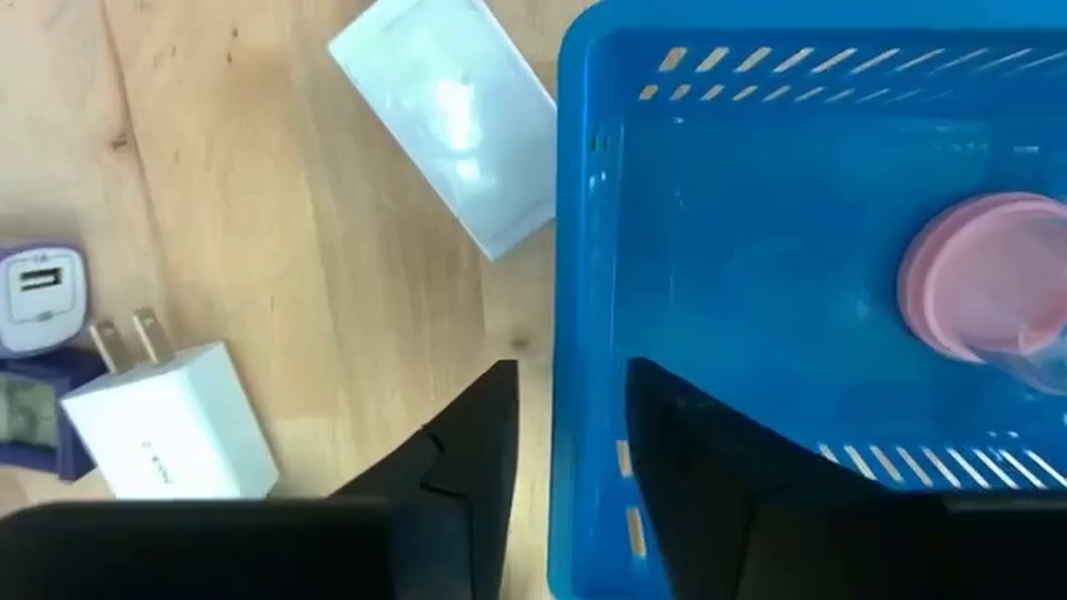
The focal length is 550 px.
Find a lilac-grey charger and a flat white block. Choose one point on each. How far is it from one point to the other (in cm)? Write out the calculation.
Lilac-grey charger: at (35, 287), depth ≈ 13.9 cm
Flat white block: at (445, 122), depth ≈ 12.3 cm
Gap in the image plane ≈ 11.5 cm
Depth gap = 13.9 - 12.3 = 1.6 cm
Straight-line distance = sqrt(gap in the image plane^2 + depth gap^2) = sqrt(11.5^2 + 1.6^2) = 11.6 cm
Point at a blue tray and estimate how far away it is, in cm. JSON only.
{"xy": [752, 250], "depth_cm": 14.1}
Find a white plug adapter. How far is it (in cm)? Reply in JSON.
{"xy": [175, 437], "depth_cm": 14.3}
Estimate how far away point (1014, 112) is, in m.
0.128
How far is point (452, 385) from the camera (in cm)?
15.8
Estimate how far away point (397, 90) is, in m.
0.122
